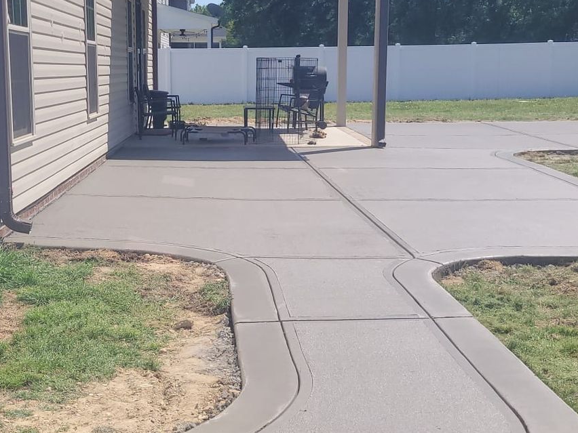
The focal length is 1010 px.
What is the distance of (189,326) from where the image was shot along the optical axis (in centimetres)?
605

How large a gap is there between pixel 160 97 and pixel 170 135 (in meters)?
0.73

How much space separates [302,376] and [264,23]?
50333mm

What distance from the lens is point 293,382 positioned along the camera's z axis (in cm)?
499

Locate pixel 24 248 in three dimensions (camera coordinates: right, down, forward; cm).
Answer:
(-206, 25, 775)

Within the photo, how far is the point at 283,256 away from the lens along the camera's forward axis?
25.8 feet

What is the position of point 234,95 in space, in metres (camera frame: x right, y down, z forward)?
(-1.77, -3.86, 32.36)

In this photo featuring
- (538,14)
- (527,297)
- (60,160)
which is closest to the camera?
(527,297)

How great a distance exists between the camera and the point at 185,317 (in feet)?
20.5

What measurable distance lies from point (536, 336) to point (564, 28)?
158ft

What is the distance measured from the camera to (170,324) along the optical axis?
6.07 m

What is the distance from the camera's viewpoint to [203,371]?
5239mm

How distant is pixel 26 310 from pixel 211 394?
180 centimetres

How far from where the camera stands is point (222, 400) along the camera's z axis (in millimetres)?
4801

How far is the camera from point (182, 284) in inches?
277

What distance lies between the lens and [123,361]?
17.2 feet

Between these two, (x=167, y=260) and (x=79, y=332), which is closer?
(x=79, y=332)

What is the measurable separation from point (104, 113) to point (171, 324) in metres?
8.68

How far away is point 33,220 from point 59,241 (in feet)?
3.30

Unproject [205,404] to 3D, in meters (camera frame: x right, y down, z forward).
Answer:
(-0.40, 0.90, 4.75)

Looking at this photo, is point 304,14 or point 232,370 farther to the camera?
point 304,14

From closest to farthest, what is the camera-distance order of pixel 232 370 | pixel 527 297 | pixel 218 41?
pixel 232 370
pixel 527 297
pixel 218 41

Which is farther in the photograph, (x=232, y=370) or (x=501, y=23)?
(x=501, y=23)
